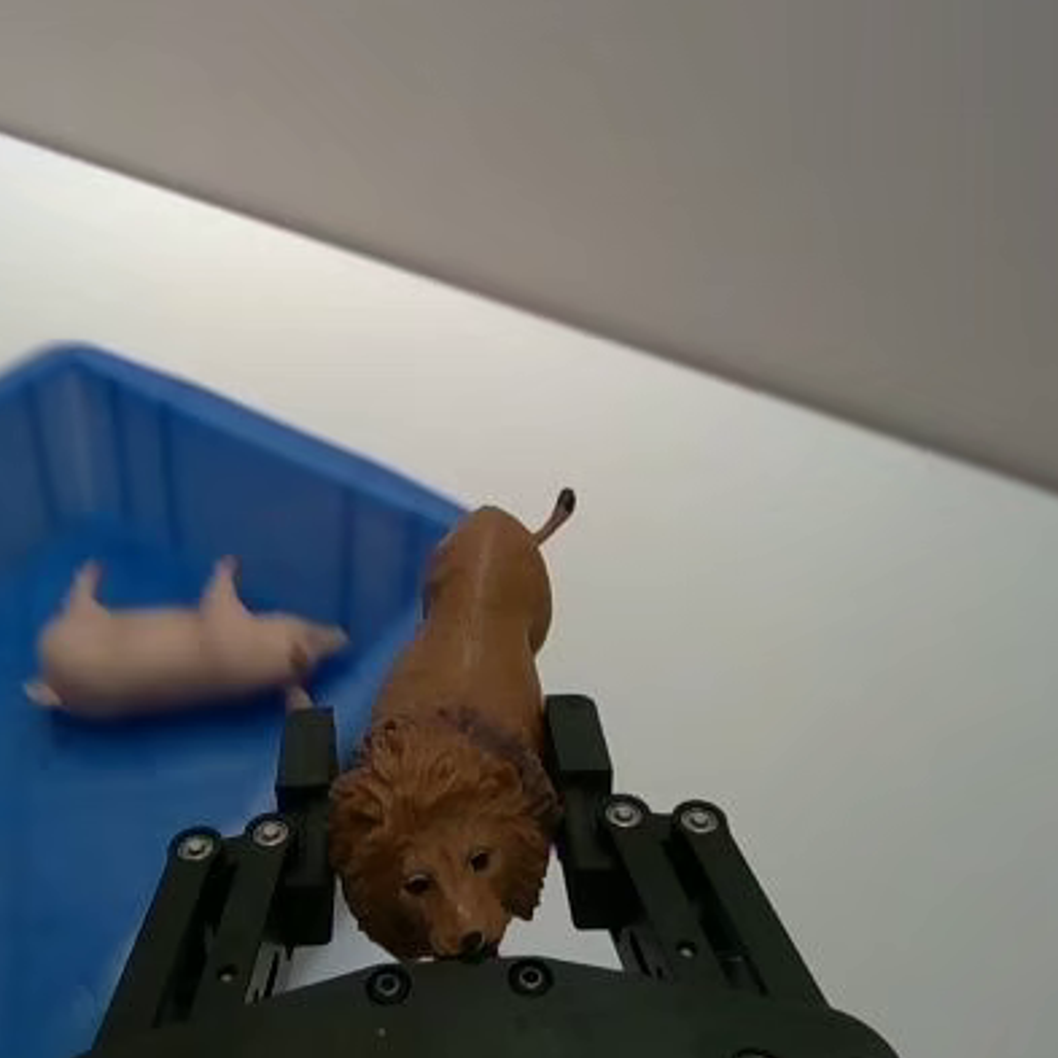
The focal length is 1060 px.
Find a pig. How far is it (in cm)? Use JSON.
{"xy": [181, 655], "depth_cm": 32.4}
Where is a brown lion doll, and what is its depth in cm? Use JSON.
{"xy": [453, 712], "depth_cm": 15.4}
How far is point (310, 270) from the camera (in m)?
0.572
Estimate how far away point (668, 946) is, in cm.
12.7
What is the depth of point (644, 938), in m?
0.135
